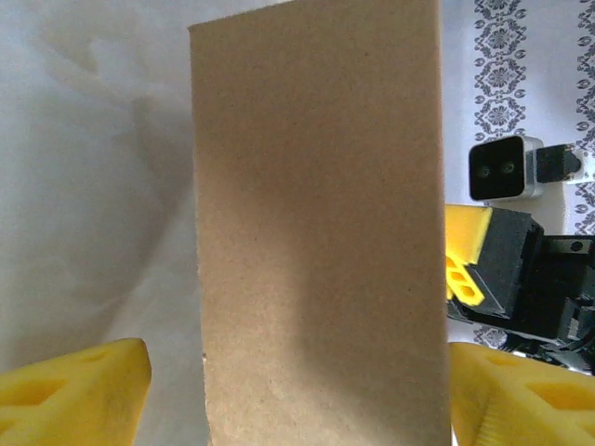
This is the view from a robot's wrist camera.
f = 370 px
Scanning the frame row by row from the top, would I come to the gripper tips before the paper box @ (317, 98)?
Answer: no
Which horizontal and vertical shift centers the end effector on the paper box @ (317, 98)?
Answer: 0.2 in right and 2.5 in up
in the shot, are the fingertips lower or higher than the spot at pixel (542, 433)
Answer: higher
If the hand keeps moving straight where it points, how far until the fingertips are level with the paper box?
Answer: 0.3 in
